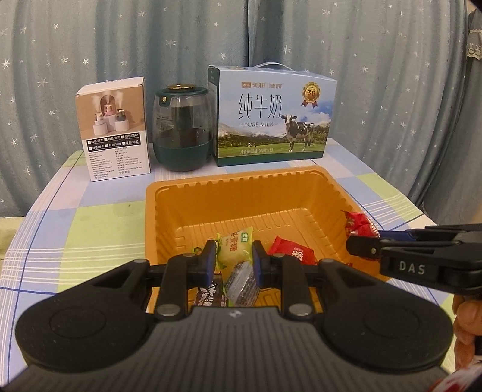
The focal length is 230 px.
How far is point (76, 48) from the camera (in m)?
0.392
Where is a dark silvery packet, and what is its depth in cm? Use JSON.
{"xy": [241, 279], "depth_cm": 23.1}
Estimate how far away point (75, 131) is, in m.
0.529
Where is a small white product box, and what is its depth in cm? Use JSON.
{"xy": [116, 133], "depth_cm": 36.7}
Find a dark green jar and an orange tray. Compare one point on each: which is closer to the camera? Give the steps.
Dark green jar: pixel (182, 133), depth ≈ 39.4 cm
Orange tray: pixel (241, 193), depth ≈ 31.7 cm
Compare the depths: 31.7 < 39.4
Answer: orange tray
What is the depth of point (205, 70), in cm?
49.9
